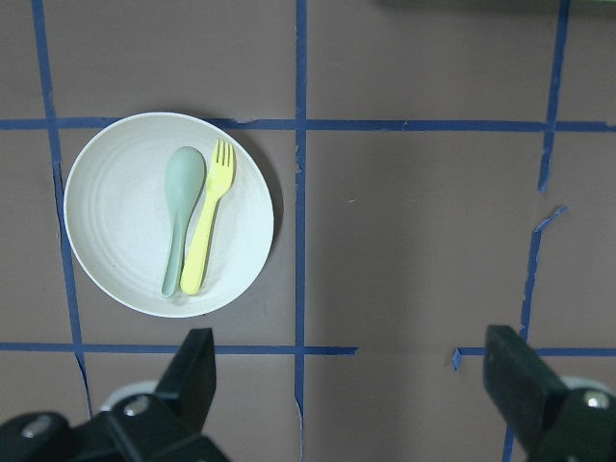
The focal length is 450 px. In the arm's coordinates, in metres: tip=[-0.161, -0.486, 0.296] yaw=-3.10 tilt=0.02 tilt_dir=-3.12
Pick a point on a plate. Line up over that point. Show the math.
Plate: pixel (115, 221)
Spot straight below the gripper: (327, 207)
Error right in the picture ≈ -0.211 m
Error up in the picture ≈ -0.009 m
Picture right, in the arm's axes = (cos(yaw), sin(yaw)) = (cos(-3.10), sin(-3.10)) = (-0.999, -0.042)
Picture up, in the arm's axes = (-sin(yaw), cos(yaw)) = (0.042, -0.999)
Move = error right * picture right + error up * picture up = -0.211 * (-0.999, -0.042) + (-0.009) * (0.042, -0.999) = (0.210, 0.018) m
New position = tip + move = (-0.161, -0.486) + (0.210, 0.018) = (0.049, -0.468) m
Length of the move = sqrt(0.210^2 + 0.018^2) = 0.211 m
Lined up before the move (within 0.02 m)? 0.211 >= 0.02, so no
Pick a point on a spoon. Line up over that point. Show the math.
Spoon: pixel (179, 211)
Spot straight below the gripper: (327, 207)
Error right in the picture ≈ -0.143 m
Error up in the picture ≈ 0.002 m
Picture right, in the arm's axes = (cos(yaw), sin(yaw)) = (cos(-3.10), sin(-3.10)) = (-0.999, -0.042)
Picture up, in the arm's axes = (-sin(yaw), cos(yaw)) = (0.042, -0.999)
Move = error right * picture right + error up * picture up = -0.143 * (-0.999, -0.042) + 0.002 * (0.042, -0.999) = (0.143, 0.004) m
New position = tip + move = (-0.161, -0.486) + (0.143, 0.004) = (-0.018, -0.482) m
Length of the move = sqrt(0.143^2 + 0.004^2) = 0.143 m
Lined up before the move (within 0.02 m)? 0.143 >= 0.02, so no
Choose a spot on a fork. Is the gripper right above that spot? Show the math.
Fork: pixel (207, 232)
Spot straight below the gripper: (327, 207)
Error right in the picture ≈ -0.118 m
Error up in the picture ≈ -0.020 m
Picture right, in the arm's axes = (cos(yaw), sin(yaw)) = (cos(-3.10), sin(-3.10)) = (-0.999, -0.042)
Picture up, in the arm's axes = (-sin(yaw), cos(yaw)) = (0.042, -0.999)
Move = error right * picture right + error up * picture up = -0.118 * (-0.999, -0.042) + (-0.020) * (0.042, -0.999) = (0.117, 0.025) m
New position = tip + move = (-0.161, -0.486) + (0.117, 0.025) = (-0.044, -0.461) m
Length of the move = sqrt(0.117^2 + 0.025^2) = 0.120 m
Lined up (within 0.02 m)? 0.120 >= 0.02, so no
